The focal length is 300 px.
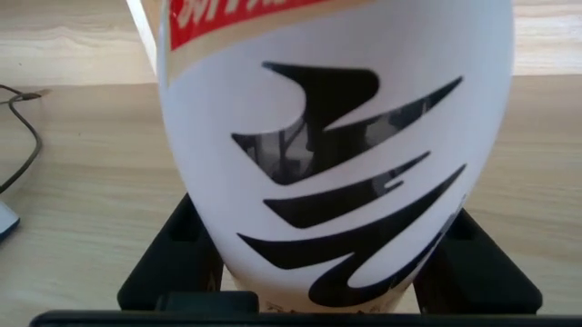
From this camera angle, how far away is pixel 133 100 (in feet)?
1.478

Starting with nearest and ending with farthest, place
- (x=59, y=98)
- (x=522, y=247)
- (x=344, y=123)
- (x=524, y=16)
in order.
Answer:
1. (x=344, y=123)
2. (x=522, y=247)
3. (x=524, y=16)
4. (x=59, y=98)

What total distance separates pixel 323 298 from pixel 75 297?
199 millimetres

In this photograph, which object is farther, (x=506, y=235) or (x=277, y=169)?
(x=506, y=235)

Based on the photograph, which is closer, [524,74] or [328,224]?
[328,224]

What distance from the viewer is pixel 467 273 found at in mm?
70

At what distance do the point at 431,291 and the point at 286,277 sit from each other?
41mm

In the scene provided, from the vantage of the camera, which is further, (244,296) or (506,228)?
(506,228)

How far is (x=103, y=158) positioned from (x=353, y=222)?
348mm

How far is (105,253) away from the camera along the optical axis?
0.724ft

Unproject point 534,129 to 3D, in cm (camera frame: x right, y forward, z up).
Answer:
(23.5, 28.3, 3.2)

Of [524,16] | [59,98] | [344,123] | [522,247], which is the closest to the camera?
[344,123]

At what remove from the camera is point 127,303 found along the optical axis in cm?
6.3

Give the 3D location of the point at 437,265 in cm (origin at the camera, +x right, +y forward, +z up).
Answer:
(3.9, 7.7, -2.7)

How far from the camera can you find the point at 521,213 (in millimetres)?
211

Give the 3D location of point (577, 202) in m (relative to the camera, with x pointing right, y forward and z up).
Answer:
(0.208, 0.212, -0.028)

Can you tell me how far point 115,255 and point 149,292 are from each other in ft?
0.605

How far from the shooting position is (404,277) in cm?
7.5

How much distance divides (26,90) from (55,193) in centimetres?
40.7

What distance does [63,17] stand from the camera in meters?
0.464

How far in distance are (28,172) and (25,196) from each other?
5.2cm

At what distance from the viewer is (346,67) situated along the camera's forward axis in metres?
0.046

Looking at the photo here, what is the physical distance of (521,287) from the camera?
6.7 centimetres
